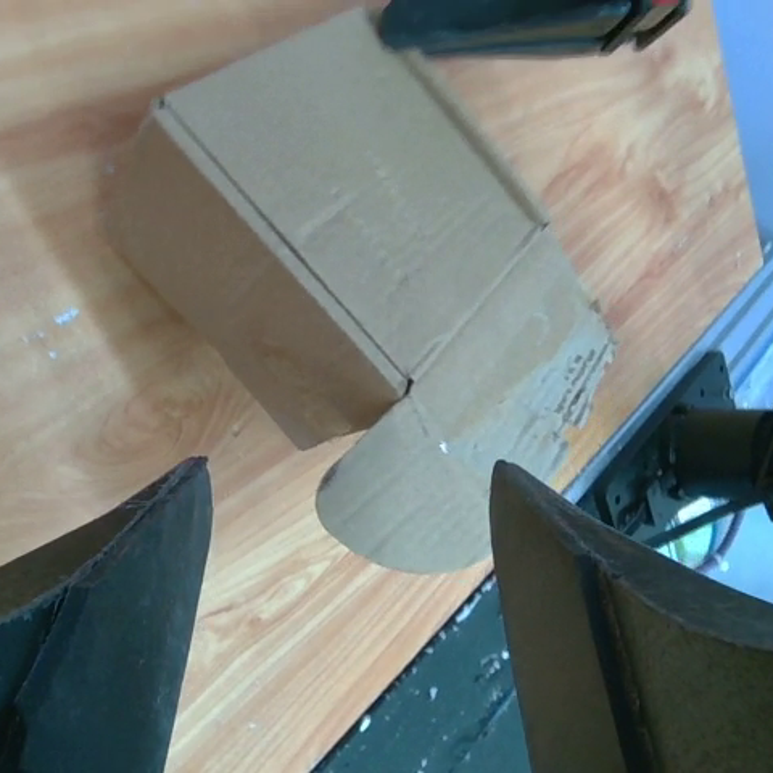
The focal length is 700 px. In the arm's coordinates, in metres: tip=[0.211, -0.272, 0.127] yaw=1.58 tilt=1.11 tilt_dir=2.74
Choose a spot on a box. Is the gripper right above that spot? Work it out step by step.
Box: at (330, 224)
Where the gripper would land: (130, 458)
Gap right in the picture ≈ 0.024 m
Gap up in the picture ≈ 0.069 m
Picture right, in the arm's axes = (cos(yaw), sin(yaw)) = (cos(1.58), sin(1.58)) = (-0.009, 1.000)
Picture up, in the arm's axes = (-sin(yaw), cos(yaw)) = (-1.000, -0.009)
Move = gap right * picture right + gap up * picture up = 0.024 * (-0.009, 1.000) + 0.069 * (-1.000, -0.009) = (-0.069, 0.023) m
New position = tip + move = (0.211, -0.272) + (-0.069, 0.023) = (0.142, -0.249) m
Distance to move = sqrt((-0.069)^2 + 0.023^2) = 0.073 m
Lined up (within 0.02 m)? 0.073 >= 0.02, so no
